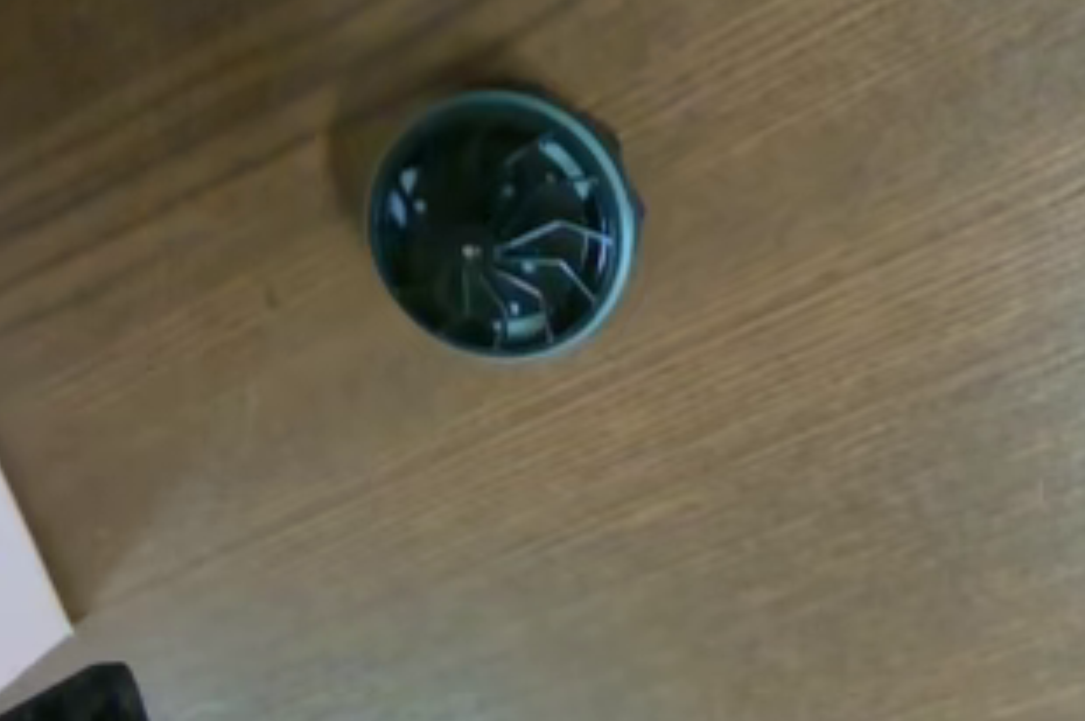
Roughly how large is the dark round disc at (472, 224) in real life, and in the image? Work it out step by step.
Actual size ≈ 5.2 cm
Edge pixels: (369, 224), (635, 224)
Size in the image = 635 - 369 = 266 px
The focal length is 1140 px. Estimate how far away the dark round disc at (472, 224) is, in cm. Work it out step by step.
Depth = focal length · actual size / size in the image = 1140 · 5.2 / 266 = 22.3 cm
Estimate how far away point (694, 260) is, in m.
0.237
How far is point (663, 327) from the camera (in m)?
0.242
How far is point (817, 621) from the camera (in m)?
0.257
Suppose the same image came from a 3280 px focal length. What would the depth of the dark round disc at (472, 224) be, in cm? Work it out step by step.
Depth = focal length · actual size / size in the image = 3280 · 5.2 / 266 = 64.1 cm
